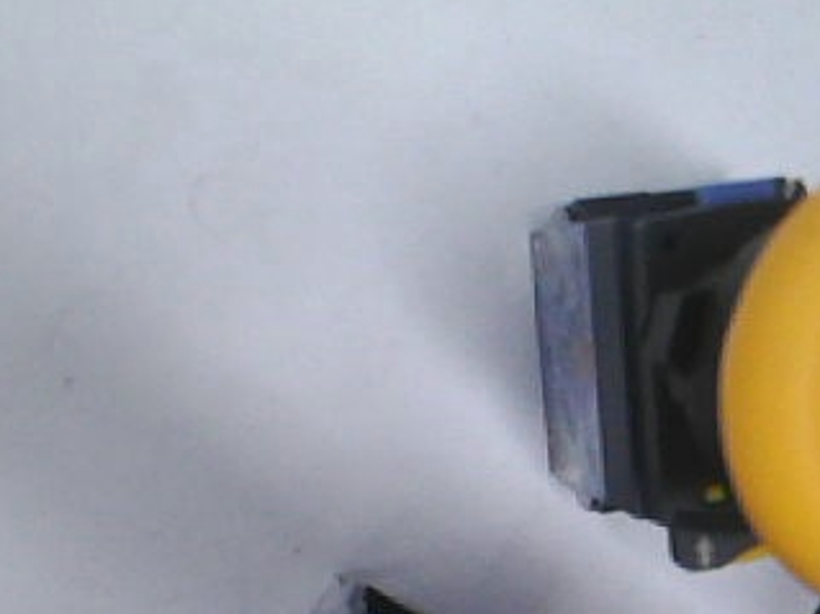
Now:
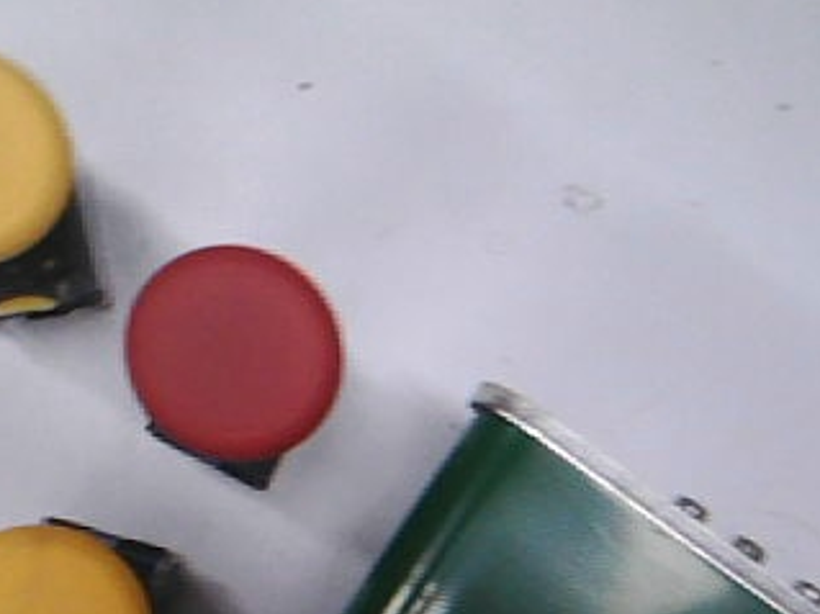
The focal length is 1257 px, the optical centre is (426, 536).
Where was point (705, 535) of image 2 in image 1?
out of view
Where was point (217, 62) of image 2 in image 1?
out of view
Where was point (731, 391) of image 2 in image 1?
out of view
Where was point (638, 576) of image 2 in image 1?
out of view
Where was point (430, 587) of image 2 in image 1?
out of view
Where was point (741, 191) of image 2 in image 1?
out of view
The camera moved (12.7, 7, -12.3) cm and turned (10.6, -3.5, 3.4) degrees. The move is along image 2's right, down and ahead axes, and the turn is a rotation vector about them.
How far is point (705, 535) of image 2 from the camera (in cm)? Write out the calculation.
Match in image 1: out of view, so can't triangulate
Depth ≈ 23.5 cm
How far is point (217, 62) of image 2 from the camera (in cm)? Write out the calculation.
Match in image 1: out of view, so can't triangulate
Depth ≈ 29.6 cm
